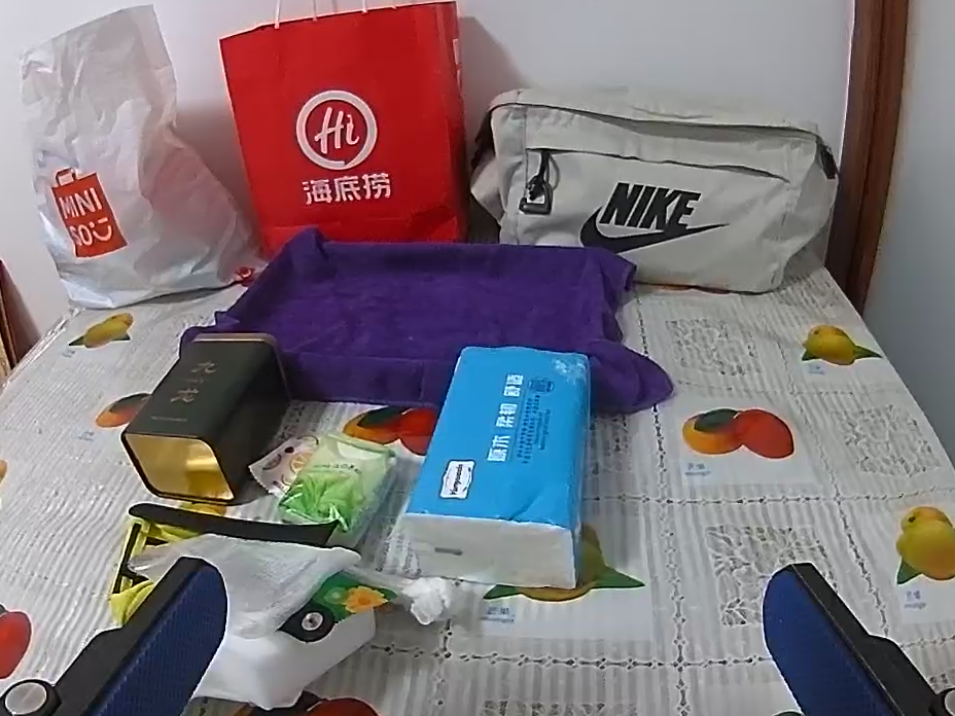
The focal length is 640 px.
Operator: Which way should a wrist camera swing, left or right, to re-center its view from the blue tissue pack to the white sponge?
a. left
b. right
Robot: a.
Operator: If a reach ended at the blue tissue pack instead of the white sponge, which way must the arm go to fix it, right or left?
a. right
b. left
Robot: b.
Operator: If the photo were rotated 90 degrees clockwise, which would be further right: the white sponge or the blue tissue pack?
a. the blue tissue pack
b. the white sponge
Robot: a.
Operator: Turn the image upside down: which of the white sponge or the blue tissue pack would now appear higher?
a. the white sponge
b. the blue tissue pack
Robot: a.
